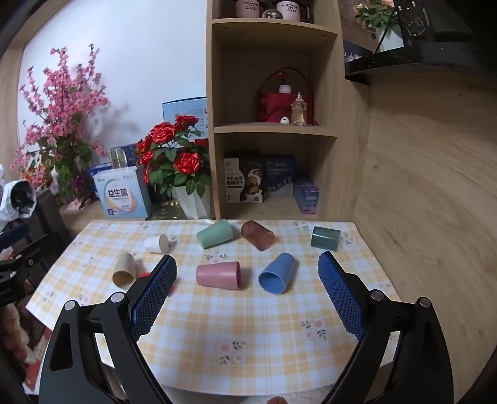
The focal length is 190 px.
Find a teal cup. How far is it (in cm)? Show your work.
Position in the image: (220, 232)
Opposite edges: (198, 241), (231, 227)
Apparent size = sqrt((231 - 198)^2 + (241 - 227)^2) = 36 px
True size: about 10.9 cm
Depth = focal length * true size / apparent size = 190 * 10.9 / 36 = 57.5 cm
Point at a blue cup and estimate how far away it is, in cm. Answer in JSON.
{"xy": [278, 267], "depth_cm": 43.9}
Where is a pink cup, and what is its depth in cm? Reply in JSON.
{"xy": [223, 275], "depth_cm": 42.9}
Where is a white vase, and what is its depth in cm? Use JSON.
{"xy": [195, 206], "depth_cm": 69.7}
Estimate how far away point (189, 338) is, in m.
0.328
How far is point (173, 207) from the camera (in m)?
0.898
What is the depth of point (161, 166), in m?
0.563
